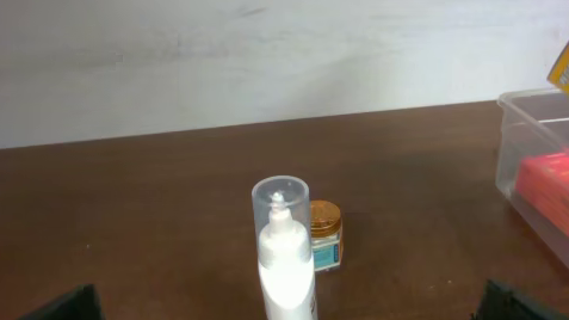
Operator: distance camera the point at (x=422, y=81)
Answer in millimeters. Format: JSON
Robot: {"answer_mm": 611}
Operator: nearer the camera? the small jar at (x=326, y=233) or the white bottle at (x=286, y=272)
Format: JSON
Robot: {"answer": "white bottle"}
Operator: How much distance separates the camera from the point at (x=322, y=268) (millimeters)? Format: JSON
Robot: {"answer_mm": 329}
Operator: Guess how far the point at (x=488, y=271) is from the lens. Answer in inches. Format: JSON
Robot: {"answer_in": 12.4}
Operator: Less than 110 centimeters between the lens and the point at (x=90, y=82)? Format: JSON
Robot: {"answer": true}
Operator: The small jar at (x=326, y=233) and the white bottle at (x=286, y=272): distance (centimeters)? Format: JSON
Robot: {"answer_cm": 12.1}
